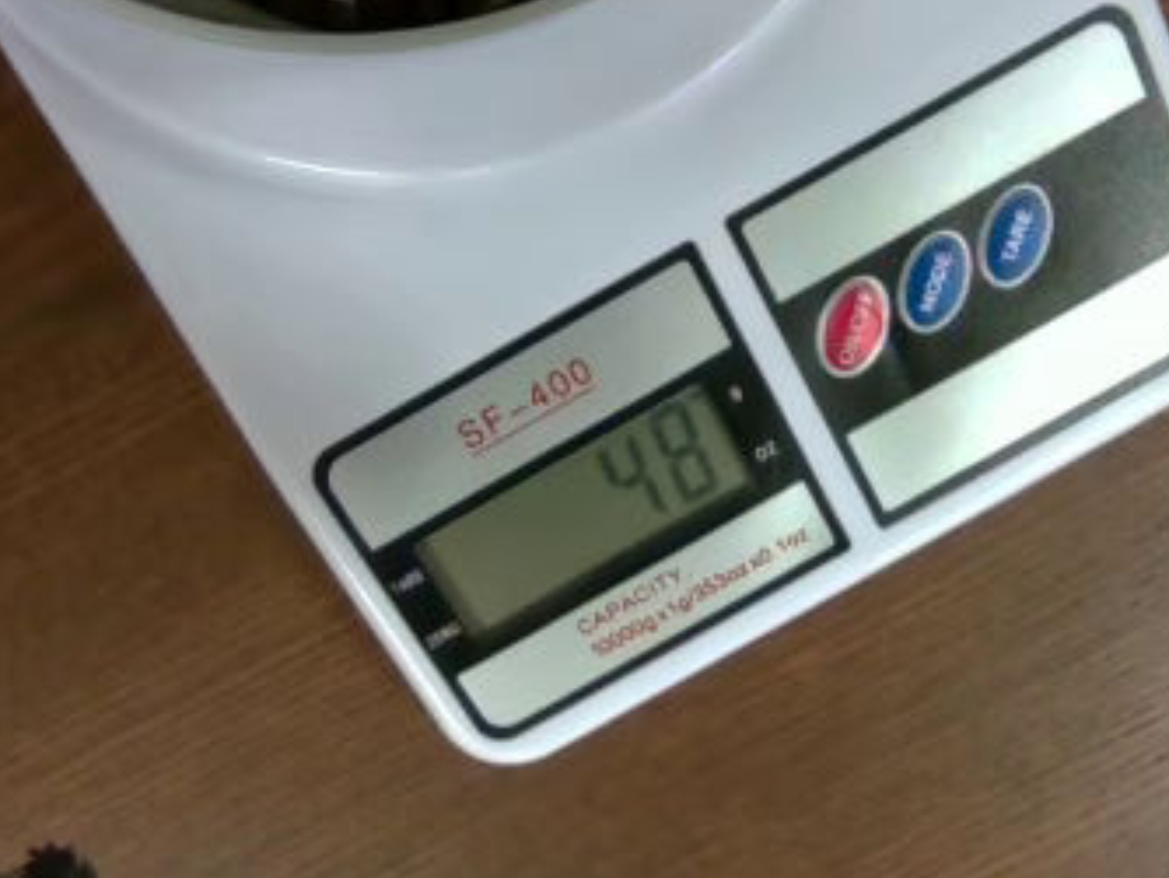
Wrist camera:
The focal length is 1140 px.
Input: Taking depth into account, what's the distance between the display located at (652, 473) and the scale located at (670, 271)?
Output: It's about 3.1cm.
Input: Looking at the display located at (652, 473), how wide is it?
Output: Something like 1.7cm.
Input: Along its longest axis, how long is the display located at (652, 473)?
Output: Estimated 5.2cm.
